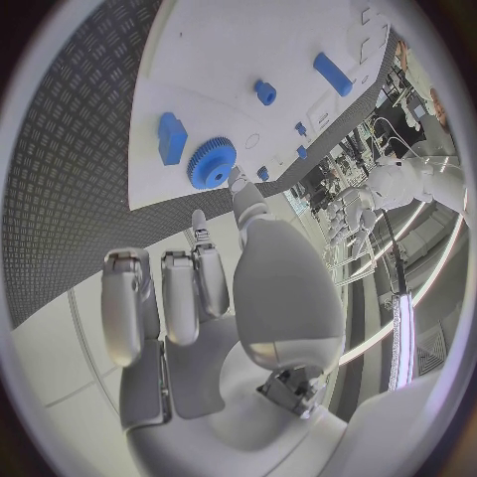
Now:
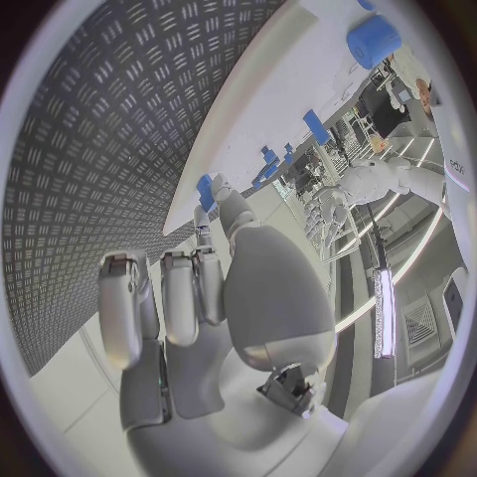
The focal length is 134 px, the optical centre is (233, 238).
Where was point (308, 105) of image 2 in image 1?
[321, 41]
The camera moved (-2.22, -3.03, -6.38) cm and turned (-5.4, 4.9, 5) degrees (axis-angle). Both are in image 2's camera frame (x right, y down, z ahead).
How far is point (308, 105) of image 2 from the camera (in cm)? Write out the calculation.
In image 1: (321, 41)
Lens distortion: too large to triangulate
Estimated depth ≈ 10.5 cm
